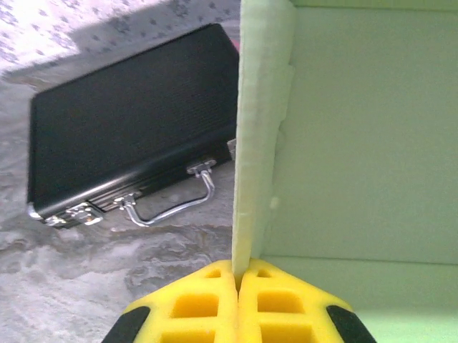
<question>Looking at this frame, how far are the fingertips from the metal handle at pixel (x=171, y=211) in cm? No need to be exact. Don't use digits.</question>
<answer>twenty-five centimetres</answer>
